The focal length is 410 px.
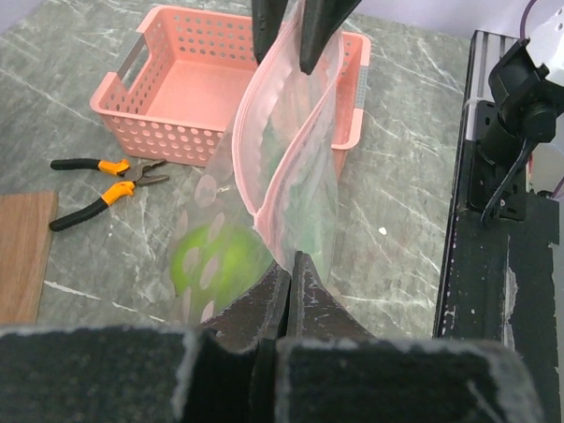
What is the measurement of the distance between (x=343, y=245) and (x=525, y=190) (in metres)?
0.247

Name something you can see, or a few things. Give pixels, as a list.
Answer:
- green apple (211, 259)

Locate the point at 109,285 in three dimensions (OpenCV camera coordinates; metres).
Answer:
(-0.176, 0.076, 0.428)

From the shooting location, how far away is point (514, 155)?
0.468 m

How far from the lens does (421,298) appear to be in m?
0.418

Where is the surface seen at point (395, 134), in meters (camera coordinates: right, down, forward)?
(0.156, -0.106, 0.545)

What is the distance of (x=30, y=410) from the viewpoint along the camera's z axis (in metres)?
0.031

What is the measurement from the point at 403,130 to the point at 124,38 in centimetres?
45.6

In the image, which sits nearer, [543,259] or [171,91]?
[543,259]

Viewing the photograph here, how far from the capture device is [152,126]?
0.452 meters

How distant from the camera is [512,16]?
648mm

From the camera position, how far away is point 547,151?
528 millimetres

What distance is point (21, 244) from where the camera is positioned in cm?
44.0

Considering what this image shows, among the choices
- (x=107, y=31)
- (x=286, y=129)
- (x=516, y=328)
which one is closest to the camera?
(x=286, y=129)

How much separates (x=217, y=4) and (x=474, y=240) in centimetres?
57.7

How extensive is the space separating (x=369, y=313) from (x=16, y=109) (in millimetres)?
529

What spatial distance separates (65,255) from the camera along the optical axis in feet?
1.465

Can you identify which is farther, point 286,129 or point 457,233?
point 457,233
